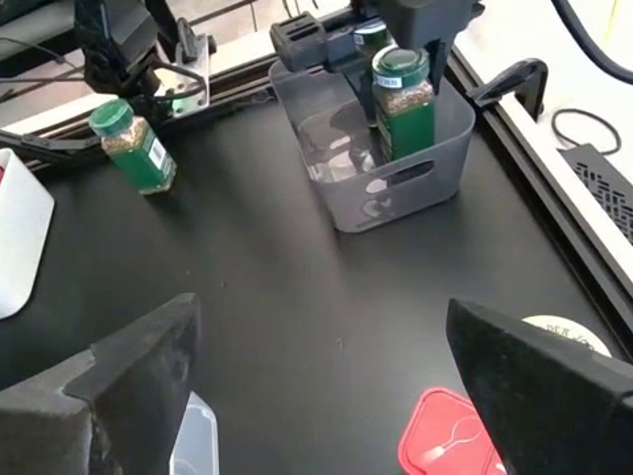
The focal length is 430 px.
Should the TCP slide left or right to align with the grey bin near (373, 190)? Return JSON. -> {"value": "right"}
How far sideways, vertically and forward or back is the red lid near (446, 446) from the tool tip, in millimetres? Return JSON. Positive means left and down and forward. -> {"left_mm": -69, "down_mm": 114, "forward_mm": 66}
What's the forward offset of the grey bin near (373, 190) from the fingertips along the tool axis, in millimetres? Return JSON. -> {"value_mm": 253}
